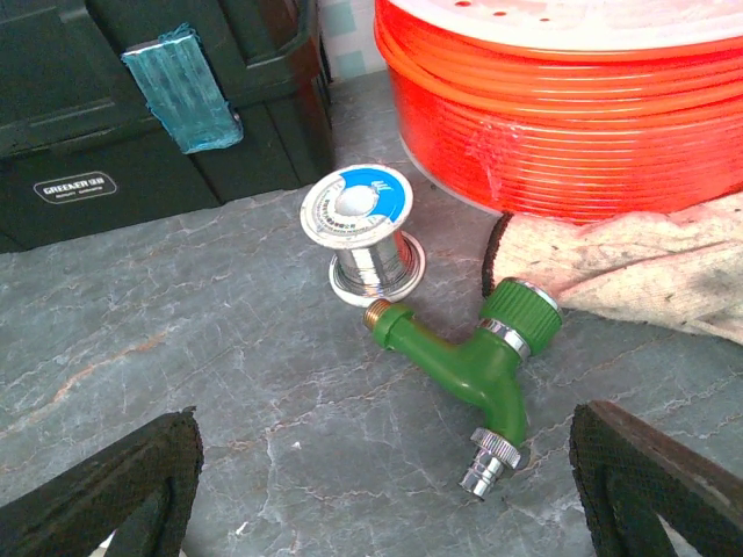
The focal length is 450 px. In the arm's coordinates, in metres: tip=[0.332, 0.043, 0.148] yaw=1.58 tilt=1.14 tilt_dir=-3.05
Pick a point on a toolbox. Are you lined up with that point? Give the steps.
Toolbox: at (91, 165)
Where the gripper would land, going straight down: (432, 535)
Error right in the picture ~ -0.218 m
Error up in the picture ~ 0.223 m
Picture right, in the arm's axes = (cos(yaw), sin(yaw)) = (cos(1.58), sin(1.58)) = (-0.009, 1.000)
Picture up, in the arm's axes = (-sin(yaw), cos(yaw)) = (-1.000, -0.009)
Move = error right * picture right + error up * picture up = -0.218 * (-0.009, 1.000) + 0.223 * (-1.000, -0.009) = (-0.221, -0.220) m
Goal = tip + move = (0.332, 0.043) + (-0.221, -0.220) = (0.111, -0.177) m
Length of the move = sqrt((-0.221)**2 + (-0.220)**2) = 0.312 m
Lined up (within 0.02 m)? 0.312 >= 0.02, so no
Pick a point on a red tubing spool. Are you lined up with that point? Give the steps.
Red tubing spool: at (582, 138)
Where the gripper would land, going straight down: (432, 535)
Error right in the picture ~ 0.097 m
Error up in the picture ~ 0.166 m
Picture right, in the arm's axes = (cos(yaw), sin(yaw)) = (cos(1.58), sin(1.58)) = (-0.009, 1.000)
Picture up, in the arm's axes = (-sin(yaw), cos(yaw)) = (-1.000, -0.009)
Move = error right * picture right + error up * picture up = 0.097 * (-0.009, 1.000) + 0.166 * (-1.000, -0.009) = (-0.167, 0.096) m
Goal = tip + move = (0.332, 0.043) + (-0.167, 0.096) = (0.165, 0.139) m
Length of the move = sqrt((-0.167)**2 + 0.096**2) = 0.193 m
Lined up (within 0.02 m)? 0.193 >= 0.02, so no
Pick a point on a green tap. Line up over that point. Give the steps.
Green tap: at (519, 316)
Where the gripper would land, going straight down: (432, 535)
Error right in the picture ~ 0.053 m
Error up in the picture ~ 0.089 m
Picture right, in the arm's axes = (cos(yaw), sin(yaw)) = (cos(1.58), sin(1.58)) = (-0.009, 1.000)
Picture up, in the arm's axes = (-sin(yaw), cos(yaw)) = (-1.000, -0.009)
Move = error right * picture right + error up * picture up = 0.053 * (-0.009, 1.000) + 0.089 * (-1.000, -0.009) = (-0.089, 0.052) m
Goal = tip + move = (0.332, 0.043) + (-0.089, 0.052) = (0.243, 0.095) m
Length of the move = sqrt((-0.089)**2 + 0.052**2) = 0.103 m
Lined up already (within 0.02 m)? 0.103 >= 0.02, so no
